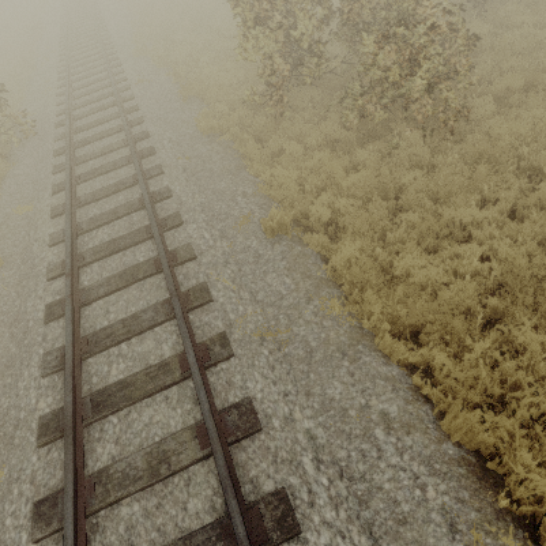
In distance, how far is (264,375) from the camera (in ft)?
17.3

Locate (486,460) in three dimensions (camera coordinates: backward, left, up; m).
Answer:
(-4.65, -2.19, -1.90)

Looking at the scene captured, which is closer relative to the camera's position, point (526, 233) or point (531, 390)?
point (531, 390)

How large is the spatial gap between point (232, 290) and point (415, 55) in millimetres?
5488

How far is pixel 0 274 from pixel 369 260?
683 cm

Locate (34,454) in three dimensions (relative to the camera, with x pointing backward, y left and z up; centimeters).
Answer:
(-526, 278, -208)

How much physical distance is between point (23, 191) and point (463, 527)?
431 inches

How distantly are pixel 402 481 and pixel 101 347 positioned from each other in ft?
13.5

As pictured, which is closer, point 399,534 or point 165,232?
point 399,534

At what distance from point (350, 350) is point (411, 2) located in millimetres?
7222

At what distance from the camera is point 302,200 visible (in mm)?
8031

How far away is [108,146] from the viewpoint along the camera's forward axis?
10.7 metres

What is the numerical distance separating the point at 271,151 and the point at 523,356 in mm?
6728

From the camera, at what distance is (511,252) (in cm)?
592

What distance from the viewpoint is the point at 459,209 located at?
672cm

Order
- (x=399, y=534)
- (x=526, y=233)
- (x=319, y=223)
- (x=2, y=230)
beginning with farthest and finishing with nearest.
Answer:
(x=2, y=230)
(x=319, y=223)
(x=526, y=233)
(x=399, y=534)

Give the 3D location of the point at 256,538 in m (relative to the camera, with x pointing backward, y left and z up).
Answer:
(-4.08, 0.15, -2.33)

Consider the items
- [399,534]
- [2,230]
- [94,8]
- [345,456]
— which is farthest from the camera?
[94,8]

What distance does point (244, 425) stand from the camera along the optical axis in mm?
4832

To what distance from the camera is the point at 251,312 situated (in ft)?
19.7

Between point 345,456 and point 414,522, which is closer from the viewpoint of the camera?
point 414,522

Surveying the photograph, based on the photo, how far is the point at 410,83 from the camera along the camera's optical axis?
7.59 m
